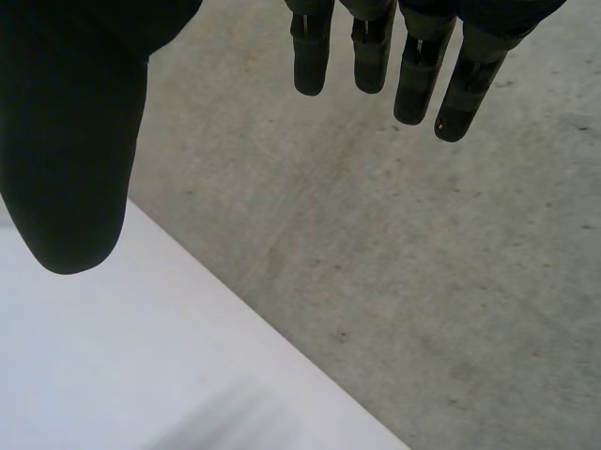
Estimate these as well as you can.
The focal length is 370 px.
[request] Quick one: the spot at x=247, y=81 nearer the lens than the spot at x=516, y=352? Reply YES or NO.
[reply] NO
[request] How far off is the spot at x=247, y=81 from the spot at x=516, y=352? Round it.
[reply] Approx. 68 cm
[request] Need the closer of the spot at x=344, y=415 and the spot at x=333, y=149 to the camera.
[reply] The spot at x=344, y=415
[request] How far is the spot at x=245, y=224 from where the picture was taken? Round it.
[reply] Approx. 73 cm
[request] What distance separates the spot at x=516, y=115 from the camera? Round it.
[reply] Approx. 58 cm
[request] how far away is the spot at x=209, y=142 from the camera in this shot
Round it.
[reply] Approx. 77 cm
